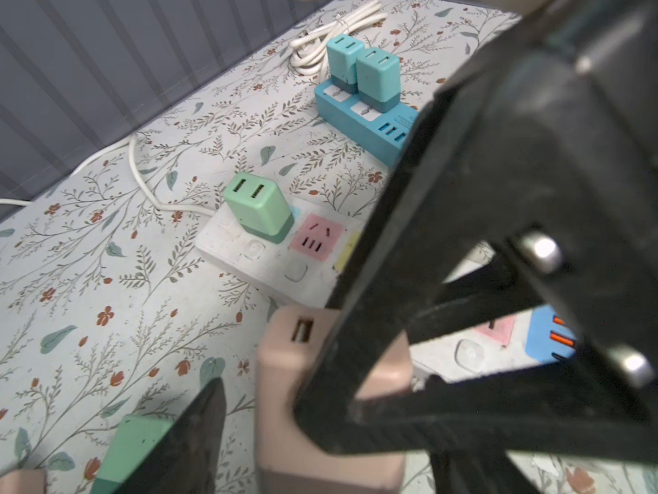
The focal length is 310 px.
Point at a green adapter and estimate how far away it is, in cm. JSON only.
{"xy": [259, 206], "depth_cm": 21.9}
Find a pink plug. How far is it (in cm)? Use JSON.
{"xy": [288, 371], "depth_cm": 7.7}
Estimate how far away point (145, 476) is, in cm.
6.0
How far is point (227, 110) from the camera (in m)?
0.437
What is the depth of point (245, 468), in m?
0.197
